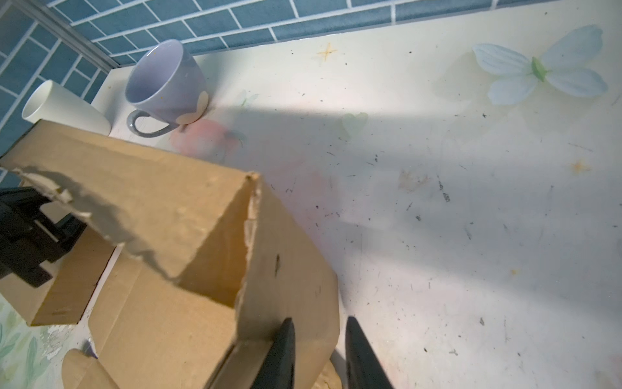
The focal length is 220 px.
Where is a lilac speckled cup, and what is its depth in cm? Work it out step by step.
Pixel: (165, 88)
Opposite edges: (128, 102), (202, 72)
Size in the image = √((202 - 128)² + (102 - 72)²) = 80 px
True size ≈ 11.9 cm
Distance from the camera = focal length · true size / size in the image = 220 · 11.9 / 80 = 32.7 cm
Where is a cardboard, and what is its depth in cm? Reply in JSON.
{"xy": [212, 331], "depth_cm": 23.1}
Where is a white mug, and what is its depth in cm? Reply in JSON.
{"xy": [63, 104], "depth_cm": 41.4}
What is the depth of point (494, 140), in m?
0.22
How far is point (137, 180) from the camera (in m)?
0.11
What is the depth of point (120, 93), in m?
0.53
